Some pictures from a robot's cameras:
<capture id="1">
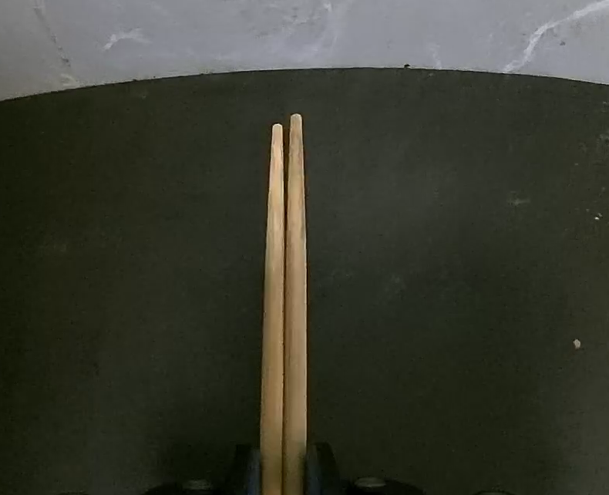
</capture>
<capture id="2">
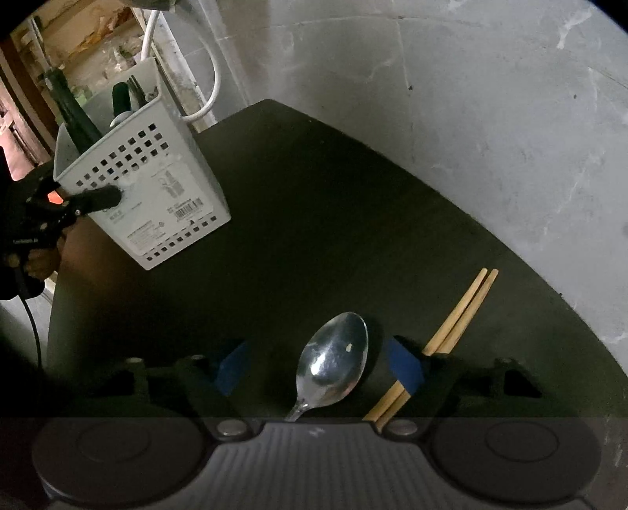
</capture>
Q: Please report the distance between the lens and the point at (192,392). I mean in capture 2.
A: ~6.9cm.
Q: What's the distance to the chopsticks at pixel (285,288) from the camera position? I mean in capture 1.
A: ~18.5cm.
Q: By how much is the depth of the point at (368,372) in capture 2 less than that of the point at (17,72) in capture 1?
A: 9.5cm.
